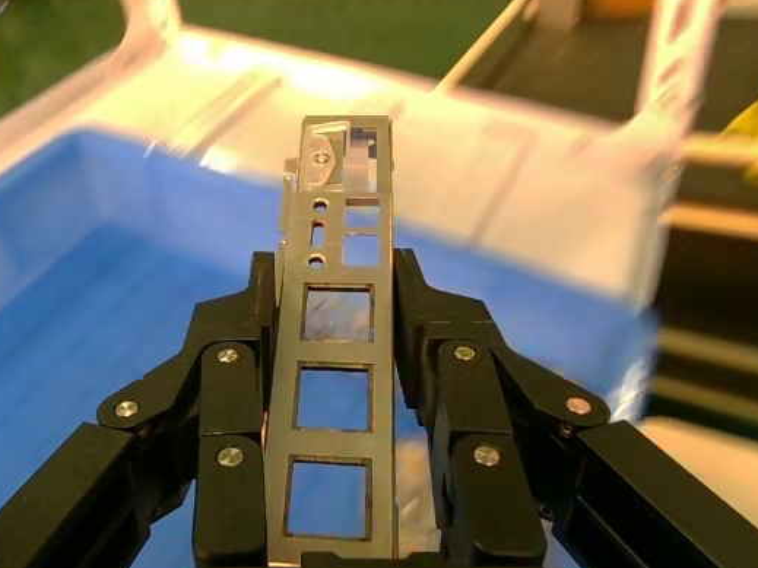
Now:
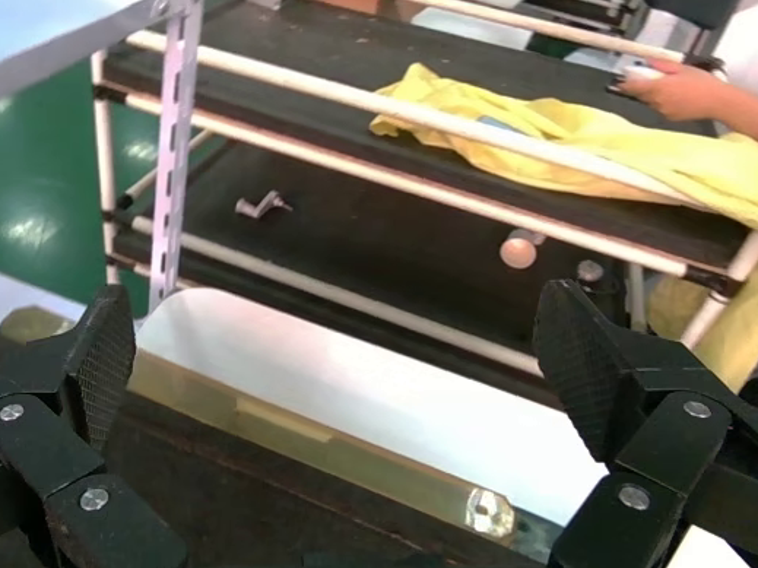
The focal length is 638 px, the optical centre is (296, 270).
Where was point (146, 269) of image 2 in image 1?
hidden
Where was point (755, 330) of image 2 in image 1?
out of view
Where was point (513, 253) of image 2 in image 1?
out of view
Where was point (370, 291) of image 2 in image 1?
[741, 340]
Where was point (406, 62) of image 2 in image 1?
[755, 71]
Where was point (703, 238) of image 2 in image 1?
out of view
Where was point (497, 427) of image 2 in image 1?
out of view
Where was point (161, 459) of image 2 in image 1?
out of view
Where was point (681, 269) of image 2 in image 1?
out of view
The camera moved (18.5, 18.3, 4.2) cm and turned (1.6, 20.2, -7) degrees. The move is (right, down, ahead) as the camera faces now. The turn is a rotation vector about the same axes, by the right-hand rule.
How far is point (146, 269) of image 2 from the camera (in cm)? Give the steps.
Same point in image 1: hidden, so can't triangulate
Depth by eye ~ 127.8 cm
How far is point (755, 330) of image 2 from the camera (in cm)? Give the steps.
Same point in image 1: out of view, so can't triangulate
Depth by eye ~ 87.1 cm
